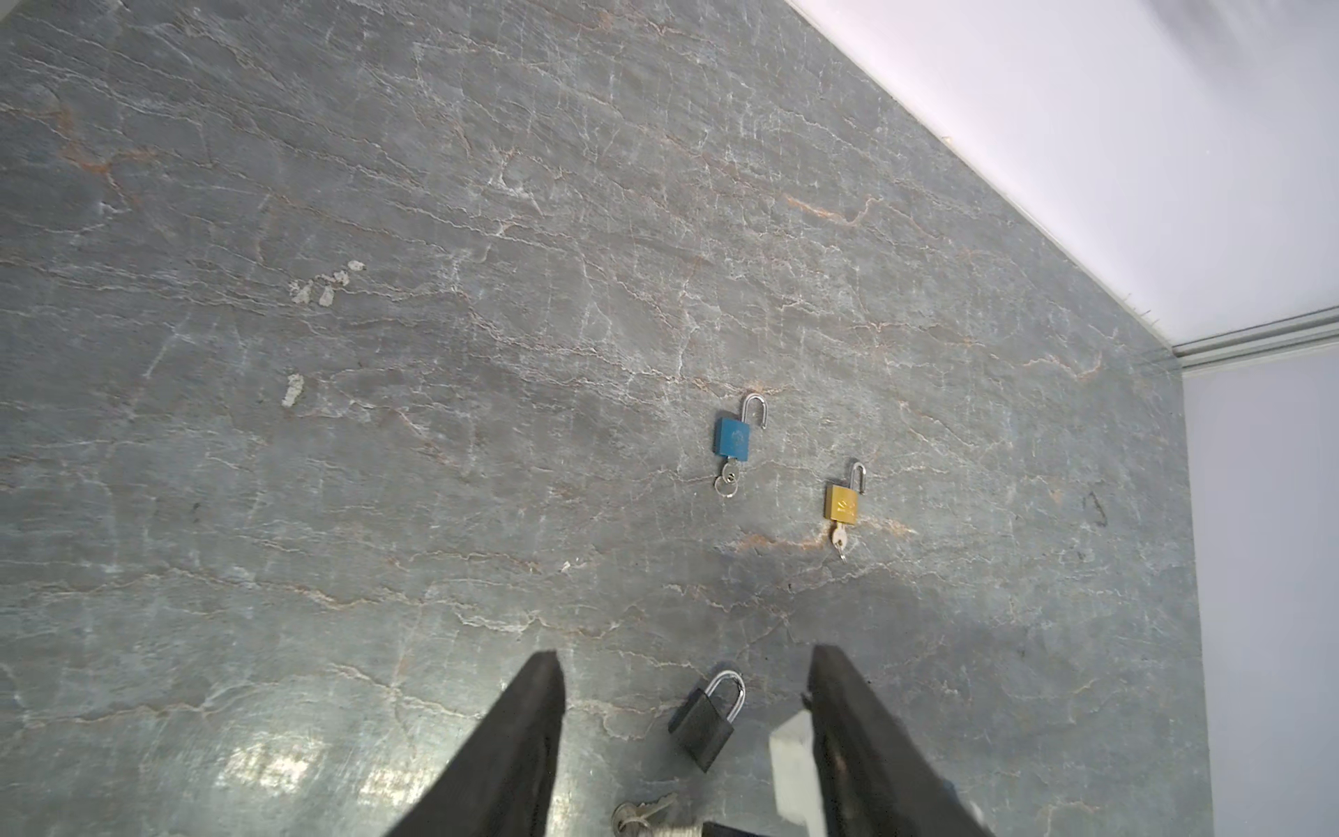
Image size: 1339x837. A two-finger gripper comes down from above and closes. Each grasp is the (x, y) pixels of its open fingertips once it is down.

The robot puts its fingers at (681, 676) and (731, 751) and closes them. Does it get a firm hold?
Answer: Yes

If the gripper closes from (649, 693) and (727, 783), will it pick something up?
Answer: Yes

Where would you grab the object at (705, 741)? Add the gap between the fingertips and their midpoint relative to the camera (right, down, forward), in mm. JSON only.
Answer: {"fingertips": [[670, 764], [731, 679]], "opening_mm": 57, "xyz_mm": [14, 176, 287]}

